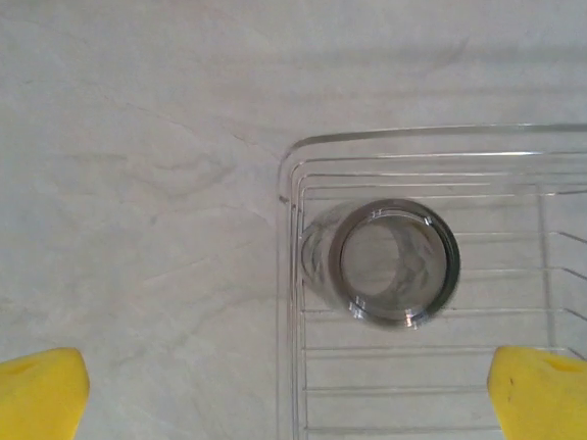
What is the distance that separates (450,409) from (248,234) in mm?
223

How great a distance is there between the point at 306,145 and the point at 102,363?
25.7 cm

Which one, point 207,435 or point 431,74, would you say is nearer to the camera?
point 207,435

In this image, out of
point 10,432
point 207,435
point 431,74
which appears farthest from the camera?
point 431,74

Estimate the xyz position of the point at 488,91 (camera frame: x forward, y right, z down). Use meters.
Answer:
(0.362, 0.176, -0.116)

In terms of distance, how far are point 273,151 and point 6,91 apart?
253 mm

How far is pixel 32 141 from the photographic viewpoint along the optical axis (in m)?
0.354

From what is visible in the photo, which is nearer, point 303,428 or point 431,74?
point 303,428

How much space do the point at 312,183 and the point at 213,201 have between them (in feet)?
0.289

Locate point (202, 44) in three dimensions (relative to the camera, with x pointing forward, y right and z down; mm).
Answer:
(365, -84, -162)

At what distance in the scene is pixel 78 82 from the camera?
360 mm

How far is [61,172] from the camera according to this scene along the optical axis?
1.154 feet

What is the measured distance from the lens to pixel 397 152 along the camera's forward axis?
0.356 metres

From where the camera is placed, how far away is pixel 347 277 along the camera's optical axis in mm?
184

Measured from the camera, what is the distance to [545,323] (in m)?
0.341

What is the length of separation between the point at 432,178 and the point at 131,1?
323 millimetres

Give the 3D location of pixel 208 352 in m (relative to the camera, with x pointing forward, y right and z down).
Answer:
(0.337, -0.072, 0.112)

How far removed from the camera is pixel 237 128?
357mm

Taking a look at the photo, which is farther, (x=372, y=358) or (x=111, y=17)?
(x=111, y=17)

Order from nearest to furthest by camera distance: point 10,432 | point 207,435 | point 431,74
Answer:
point 10,432, point 207,435, point 431,74

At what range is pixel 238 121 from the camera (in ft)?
1.174

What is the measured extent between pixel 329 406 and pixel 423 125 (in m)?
0.256

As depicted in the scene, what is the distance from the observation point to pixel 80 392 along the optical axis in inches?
3.54
